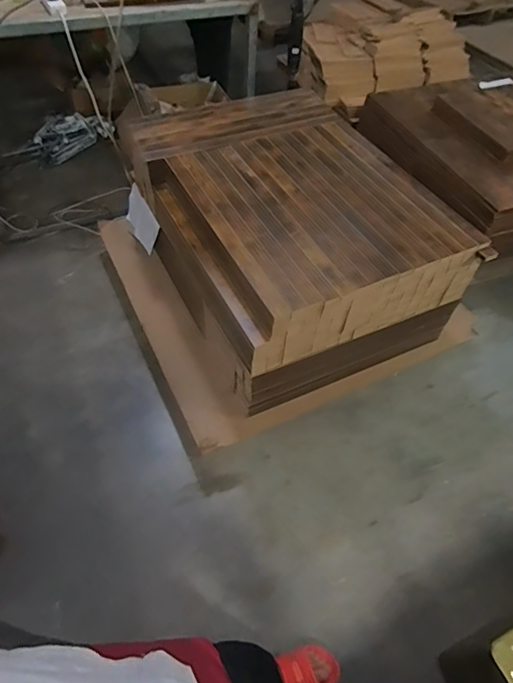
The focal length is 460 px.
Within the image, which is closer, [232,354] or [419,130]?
[232,354]

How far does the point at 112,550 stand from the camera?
1.295m

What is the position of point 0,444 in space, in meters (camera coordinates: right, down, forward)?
(-0.811, 0.327, 1.451)

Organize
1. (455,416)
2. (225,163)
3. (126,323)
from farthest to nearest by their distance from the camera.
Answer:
(126,323) > (455,416) > (225,163)

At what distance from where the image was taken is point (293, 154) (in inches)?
62.26

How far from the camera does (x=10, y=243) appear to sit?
2097 millimetres

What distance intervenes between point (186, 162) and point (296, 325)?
0.705 meters

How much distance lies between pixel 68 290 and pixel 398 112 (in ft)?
5.781

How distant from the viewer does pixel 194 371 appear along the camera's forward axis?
151.9cm

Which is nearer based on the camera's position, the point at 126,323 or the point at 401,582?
the point at 401,582

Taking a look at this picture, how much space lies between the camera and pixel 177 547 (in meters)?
1.326

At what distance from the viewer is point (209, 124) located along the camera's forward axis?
1.674 m

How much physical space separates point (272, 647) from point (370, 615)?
269 mm

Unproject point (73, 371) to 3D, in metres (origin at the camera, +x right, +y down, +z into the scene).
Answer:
(-0.679, 0.112, 1.697)

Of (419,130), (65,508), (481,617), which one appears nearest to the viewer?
(481,617)

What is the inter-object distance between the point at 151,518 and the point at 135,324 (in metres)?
0.791

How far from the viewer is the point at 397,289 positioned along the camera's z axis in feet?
4.158

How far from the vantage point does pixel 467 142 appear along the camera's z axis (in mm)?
1944

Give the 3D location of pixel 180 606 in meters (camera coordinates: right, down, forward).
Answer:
(-0.203, 0.711, 1.225)

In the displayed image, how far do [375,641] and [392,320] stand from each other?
2.863 ft

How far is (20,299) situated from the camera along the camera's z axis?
1.923 metres

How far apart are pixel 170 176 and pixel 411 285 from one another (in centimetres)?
85.0

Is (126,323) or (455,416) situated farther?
(126,323)
